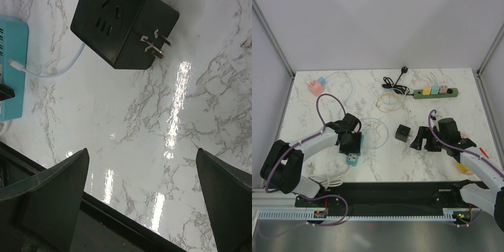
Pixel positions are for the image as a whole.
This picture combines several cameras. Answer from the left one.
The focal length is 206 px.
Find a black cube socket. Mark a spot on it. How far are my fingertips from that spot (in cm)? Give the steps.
Where the fingertips would meet: pixel (141, 155), depth ≈ 14.9 cm
Black cube socket: pixel (125, 28), depth ≈ 14.9 cm
Forward = object depth - fingertip depth = 14.9 - 14.9 = 0.0 cm
Right of the fingertips ≈ -1.2 cm
Down from the fingertips ≈ -9.2 cm
Straight-line distance = sqrt(forward^2 + right^2 + down^2) = sqrt(0.0^2 + (-1.2)^2 + (-9.2)^2) = 9.3 cm
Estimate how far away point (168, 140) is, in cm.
21.9
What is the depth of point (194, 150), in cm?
20.6
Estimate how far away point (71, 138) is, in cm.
30.1
